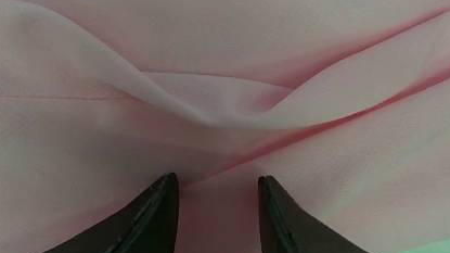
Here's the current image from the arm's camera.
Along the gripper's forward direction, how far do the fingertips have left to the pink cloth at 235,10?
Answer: 4.7 centimeters.
